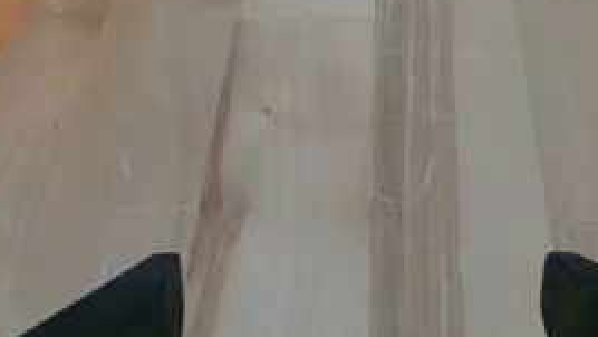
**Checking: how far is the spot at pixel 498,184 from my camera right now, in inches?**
8 inches

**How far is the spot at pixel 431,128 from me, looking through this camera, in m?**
0.21 metres

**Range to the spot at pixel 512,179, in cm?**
20 centimetres

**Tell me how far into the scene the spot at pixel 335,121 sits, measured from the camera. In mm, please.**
216 millimetres

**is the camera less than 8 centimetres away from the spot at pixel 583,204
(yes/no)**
no

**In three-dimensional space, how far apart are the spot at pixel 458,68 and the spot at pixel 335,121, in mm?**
44 millimetres

